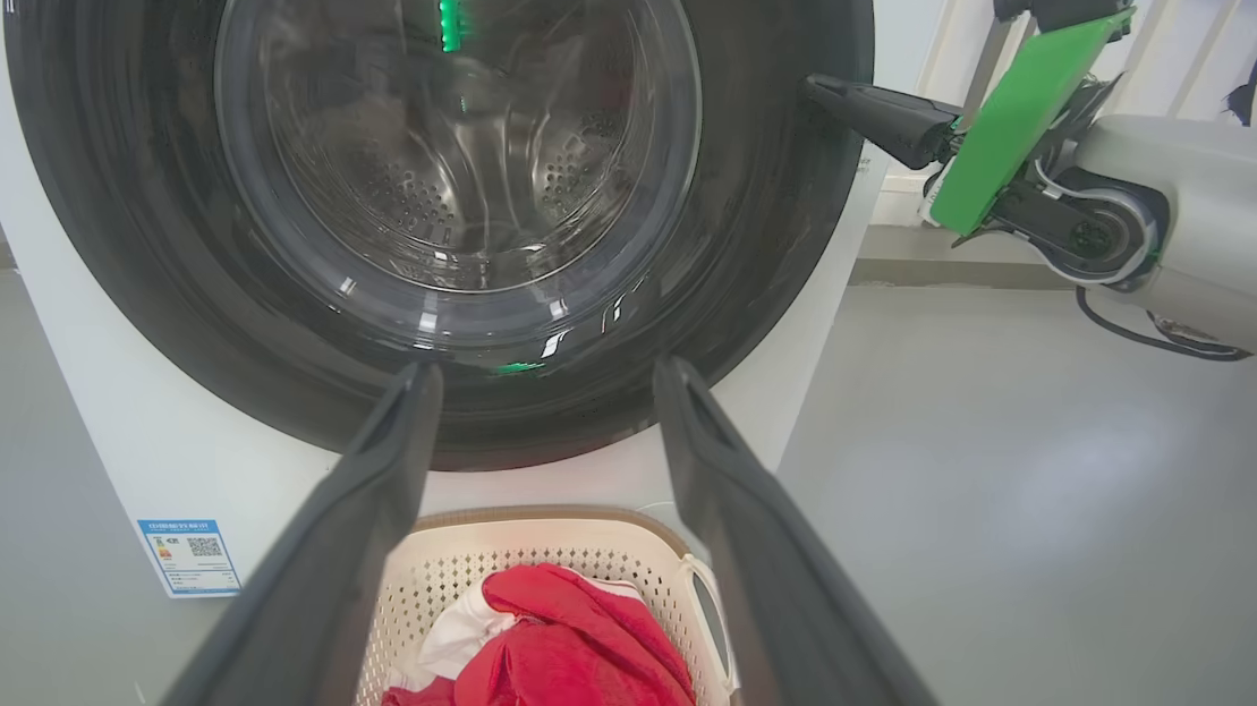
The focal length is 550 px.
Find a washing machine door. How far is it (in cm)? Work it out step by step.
Location: (773, 175)
Edge pixels: (41, 180), (852, 180)
Size in pixels = 852 - 41 = 811 px
True size: about 48.7 cm
Distance from the camera = focal length * true size / size in pixels = 550 * 48.7 / 811 = 33.0 cm
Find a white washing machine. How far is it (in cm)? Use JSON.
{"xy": [161, 437], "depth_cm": 44.0}
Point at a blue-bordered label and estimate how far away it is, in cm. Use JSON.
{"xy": [188, 554], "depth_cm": 51.2}
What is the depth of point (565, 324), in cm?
43.8
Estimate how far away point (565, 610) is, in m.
0.467
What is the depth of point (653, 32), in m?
0.333
